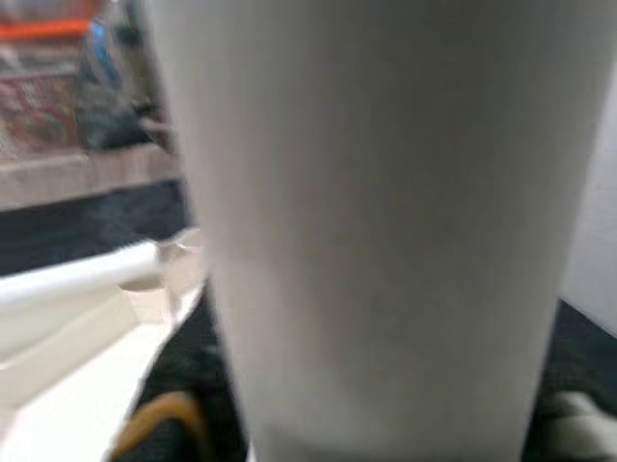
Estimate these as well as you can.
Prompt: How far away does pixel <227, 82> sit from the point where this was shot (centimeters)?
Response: 4.3 cm, roughly.

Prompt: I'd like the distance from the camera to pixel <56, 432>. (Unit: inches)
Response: Roughly 9.0 in.

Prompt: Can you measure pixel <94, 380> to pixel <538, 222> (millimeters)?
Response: I'd say 287 mm.

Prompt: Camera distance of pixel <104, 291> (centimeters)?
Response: The camera is 30.4 cm from pixel <104, 291>.

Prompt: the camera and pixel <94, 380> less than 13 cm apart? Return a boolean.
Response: false

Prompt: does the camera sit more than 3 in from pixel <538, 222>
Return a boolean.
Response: false

